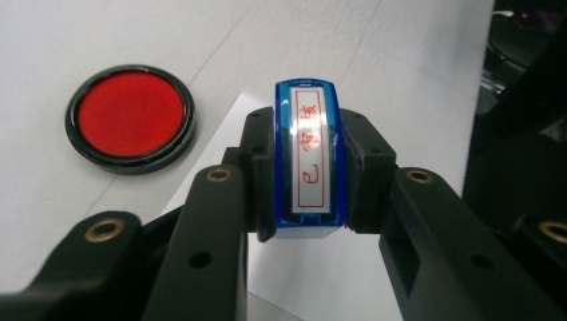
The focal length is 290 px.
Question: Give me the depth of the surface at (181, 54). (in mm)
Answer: 202mm.

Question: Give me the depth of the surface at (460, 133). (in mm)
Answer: 221mm.

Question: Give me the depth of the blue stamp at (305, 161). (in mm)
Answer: 96mm.

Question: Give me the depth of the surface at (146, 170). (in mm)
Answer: 161mm.

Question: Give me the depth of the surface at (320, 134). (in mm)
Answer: 97mm.

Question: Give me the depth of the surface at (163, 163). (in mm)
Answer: 165mm.

